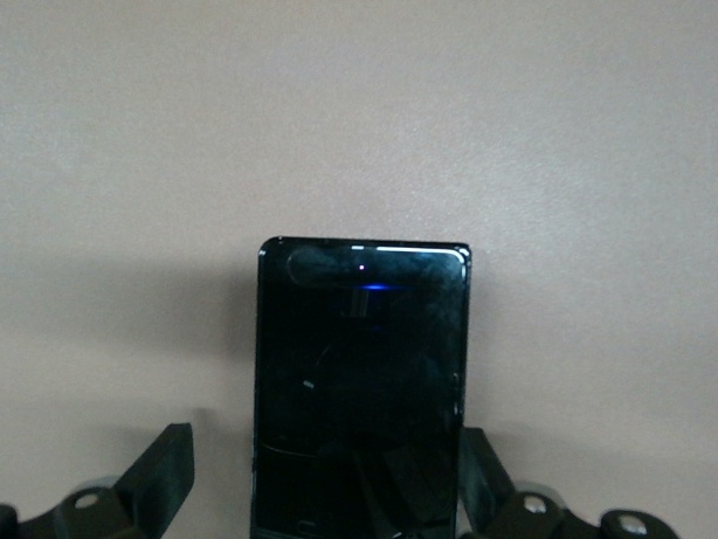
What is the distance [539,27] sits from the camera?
0.509 feet

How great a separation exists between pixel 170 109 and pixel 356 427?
0.128m

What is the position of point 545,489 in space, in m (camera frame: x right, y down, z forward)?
(0.067, 0.080, 0.162)

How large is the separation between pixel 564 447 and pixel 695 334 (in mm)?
60

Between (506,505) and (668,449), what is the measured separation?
3.69 inches

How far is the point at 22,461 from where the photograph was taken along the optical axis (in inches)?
6.74

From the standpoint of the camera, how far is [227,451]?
0.167 m

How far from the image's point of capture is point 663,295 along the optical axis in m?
0.157

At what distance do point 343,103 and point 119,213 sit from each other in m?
0.091

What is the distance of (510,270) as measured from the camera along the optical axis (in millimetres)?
159

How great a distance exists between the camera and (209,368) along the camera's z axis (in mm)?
166

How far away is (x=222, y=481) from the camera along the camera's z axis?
0.549 ft

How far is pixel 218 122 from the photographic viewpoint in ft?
0.531

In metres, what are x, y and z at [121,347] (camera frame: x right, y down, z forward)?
(-0.088, 0.029, 0.167)

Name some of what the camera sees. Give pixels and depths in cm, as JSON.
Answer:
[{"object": "long black phone", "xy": [359, 393], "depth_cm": 14.1}]
